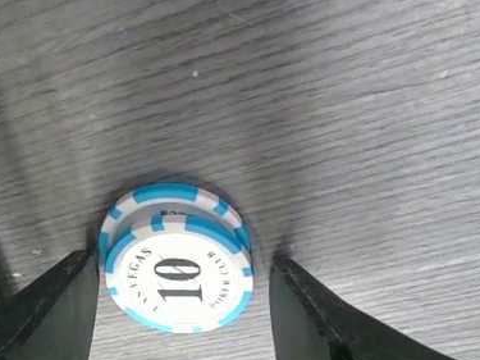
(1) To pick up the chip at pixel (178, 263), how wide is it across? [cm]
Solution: ~3.7 cm.
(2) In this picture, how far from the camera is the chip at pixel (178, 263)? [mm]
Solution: ~136 mm.
